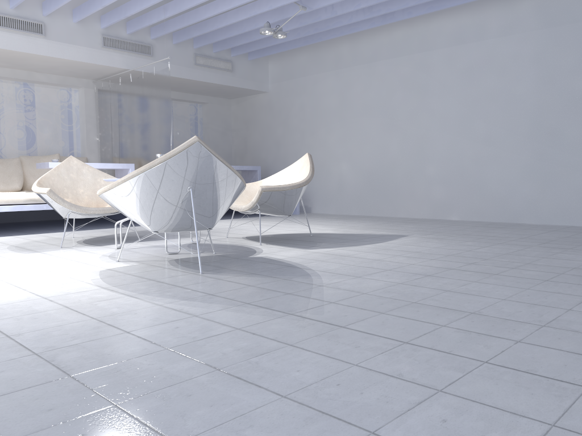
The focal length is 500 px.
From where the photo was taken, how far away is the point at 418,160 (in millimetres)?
6592

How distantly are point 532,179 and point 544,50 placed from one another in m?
1.39

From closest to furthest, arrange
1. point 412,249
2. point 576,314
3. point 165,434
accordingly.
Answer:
point 165,434 → point 576,314 → point 412,249

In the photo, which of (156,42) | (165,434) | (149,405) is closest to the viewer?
(165,434)

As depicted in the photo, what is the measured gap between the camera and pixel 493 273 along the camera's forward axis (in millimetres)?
2699

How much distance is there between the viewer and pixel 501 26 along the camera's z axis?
5752 millimetres

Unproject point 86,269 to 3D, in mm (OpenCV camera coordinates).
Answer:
(-1190, 303, 2936)

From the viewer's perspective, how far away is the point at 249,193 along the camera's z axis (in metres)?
4.63

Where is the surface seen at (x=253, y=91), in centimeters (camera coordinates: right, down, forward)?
(-63, -210, 835)

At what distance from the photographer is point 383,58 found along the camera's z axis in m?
6.86

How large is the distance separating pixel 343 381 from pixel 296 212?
6.35 metres

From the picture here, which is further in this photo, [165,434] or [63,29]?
[63,29]

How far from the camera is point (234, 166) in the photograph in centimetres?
772

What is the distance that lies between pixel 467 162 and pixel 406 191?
0.93 meters

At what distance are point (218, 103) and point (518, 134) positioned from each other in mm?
5170

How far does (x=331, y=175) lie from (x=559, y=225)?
3.24 meters

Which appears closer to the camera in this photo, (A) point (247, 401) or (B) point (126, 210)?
(A) point (247, 401)

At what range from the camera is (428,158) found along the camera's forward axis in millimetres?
6481

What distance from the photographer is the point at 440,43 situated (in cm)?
628

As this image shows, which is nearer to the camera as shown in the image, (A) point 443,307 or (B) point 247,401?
(B) point 247,401

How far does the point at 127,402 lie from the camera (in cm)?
116

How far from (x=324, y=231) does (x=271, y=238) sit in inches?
29.1

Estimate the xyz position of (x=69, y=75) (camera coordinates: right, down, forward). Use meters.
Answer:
(-3.07, -1.98, 6.98)
